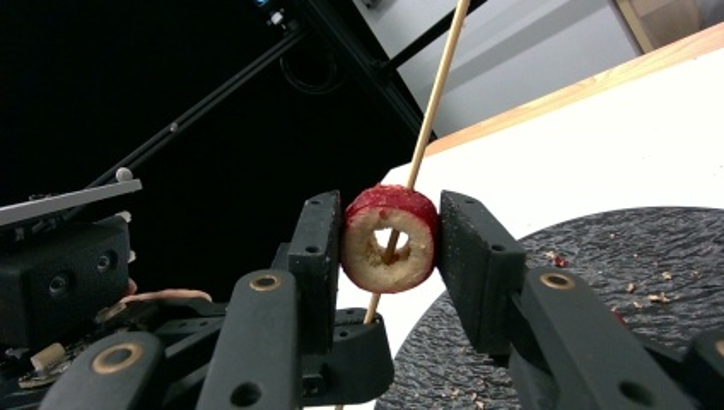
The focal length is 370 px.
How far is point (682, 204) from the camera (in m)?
0.20
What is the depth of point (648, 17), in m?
1.19
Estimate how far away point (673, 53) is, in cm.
34.1
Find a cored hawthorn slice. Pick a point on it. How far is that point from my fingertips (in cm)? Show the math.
Where the fingertips would meet: at (390, 226), depth ≈ 11.2 cm
Cored hawthorn slice: at (393, 209), depth ≈ 9.7 cm
Forward = object depth − fingertip depth = 9.7 − 11.2 = -1.5 cm
Right of the fingertips ≈ 0.0 cm
Down from the fingertips ≈ -0.5 cm
Straight-line distance = √(forward² + right² + down²) = √((-1.5)² + 0.0² + (-0.5)²) = 1.6 cm
